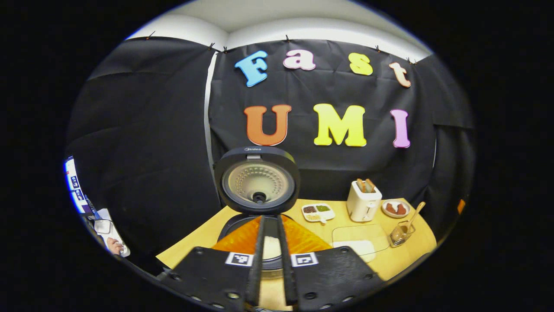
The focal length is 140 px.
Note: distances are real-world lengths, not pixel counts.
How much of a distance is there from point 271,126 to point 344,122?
45.3 centimetres

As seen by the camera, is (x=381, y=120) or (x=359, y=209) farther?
(x=381, y=120)

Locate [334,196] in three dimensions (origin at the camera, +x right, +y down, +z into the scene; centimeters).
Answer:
(38.3, 28.5, 82.0)

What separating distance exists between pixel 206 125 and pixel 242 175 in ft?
2.417

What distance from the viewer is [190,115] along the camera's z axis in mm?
740

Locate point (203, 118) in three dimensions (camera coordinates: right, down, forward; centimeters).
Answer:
(-50.4, -30.5, 82.8)

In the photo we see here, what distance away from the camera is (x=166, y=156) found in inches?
25.36

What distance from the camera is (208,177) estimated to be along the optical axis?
91.6cm

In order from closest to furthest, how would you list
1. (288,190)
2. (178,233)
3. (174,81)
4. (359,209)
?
1. (288,190)
2. (359,209)
3. (174,81)
4. (178,233)

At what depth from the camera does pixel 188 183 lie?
0.781 m

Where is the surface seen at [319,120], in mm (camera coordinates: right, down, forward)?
(260, -251, 769)

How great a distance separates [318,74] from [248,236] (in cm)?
95.6

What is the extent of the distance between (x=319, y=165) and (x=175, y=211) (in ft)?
3.356

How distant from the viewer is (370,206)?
44.1 cm

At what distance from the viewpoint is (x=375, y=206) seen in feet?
1.438

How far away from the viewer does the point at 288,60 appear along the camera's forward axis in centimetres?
71.3

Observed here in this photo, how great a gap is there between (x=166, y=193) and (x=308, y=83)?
1.195 metres

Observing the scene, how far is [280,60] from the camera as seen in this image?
2.378 feet

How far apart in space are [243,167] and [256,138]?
22.04 inches

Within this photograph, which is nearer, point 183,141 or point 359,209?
point 359,209

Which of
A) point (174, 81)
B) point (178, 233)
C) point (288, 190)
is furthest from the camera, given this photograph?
point (178, 233)

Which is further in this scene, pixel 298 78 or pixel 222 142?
pixel 222 142

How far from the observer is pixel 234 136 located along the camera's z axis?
89.2 cm
